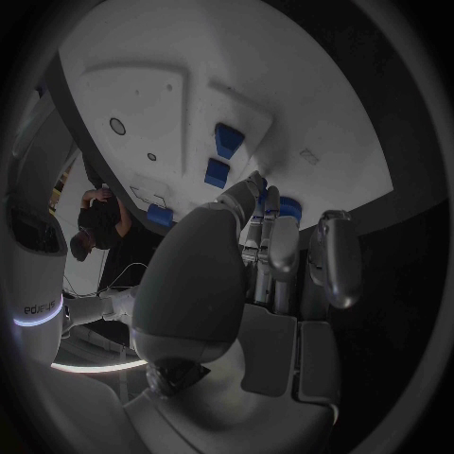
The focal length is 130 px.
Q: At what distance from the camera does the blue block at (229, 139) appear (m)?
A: 0.09 m.
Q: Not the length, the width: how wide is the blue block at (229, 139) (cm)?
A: Looks like 2 cm.
